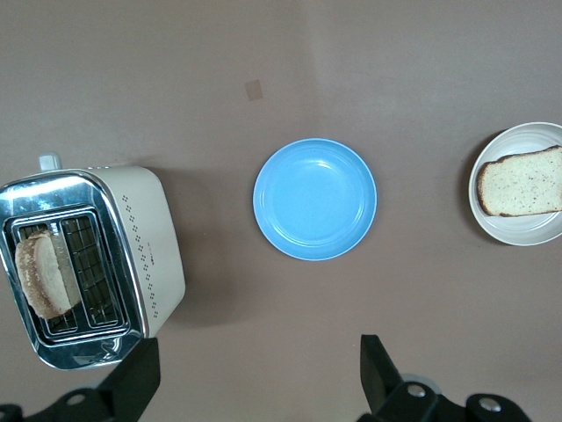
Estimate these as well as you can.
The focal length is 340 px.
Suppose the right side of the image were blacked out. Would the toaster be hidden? no
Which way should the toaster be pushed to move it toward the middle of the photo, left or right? right
